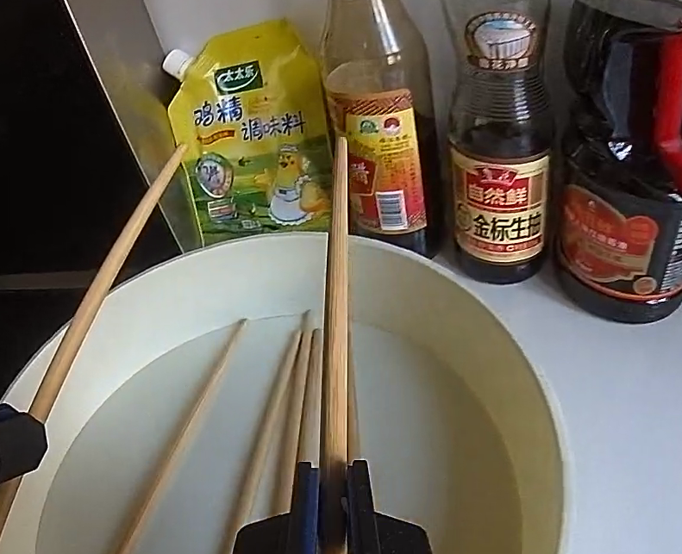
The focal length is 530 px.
Find the distance between the wide white bowl at pixel 550,427 and the camera.
=> 7.3 in
Find the distance between point 227,404 and the camera.
=> 11.3 in
Find the distance between point 386,353 and the camera.
=> 11.5 in
Find the distance between point 476,226 and the camera.
=> 12.8 in
